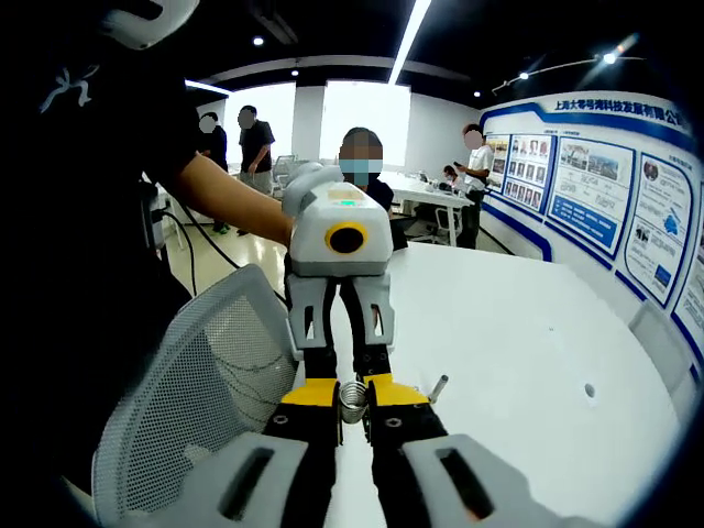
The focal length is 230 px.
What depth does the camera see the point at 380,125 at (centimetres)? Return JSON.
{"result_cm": 388}
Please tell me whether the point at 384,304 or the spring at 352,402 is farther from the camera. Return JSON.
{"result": "point at 384,304"}
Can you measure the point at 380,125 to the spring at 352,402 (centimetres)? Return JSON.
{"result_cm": 480}
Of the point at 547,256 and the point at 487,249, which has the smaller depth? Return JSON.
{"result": "point at 547,256"}
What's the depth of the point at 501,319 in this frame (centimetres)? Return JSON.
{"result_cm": 47}
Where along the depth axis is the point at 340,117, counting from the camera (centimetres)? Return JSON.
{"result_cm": 384}
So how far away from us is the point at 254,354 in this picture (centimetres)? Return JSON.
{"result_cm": 30}
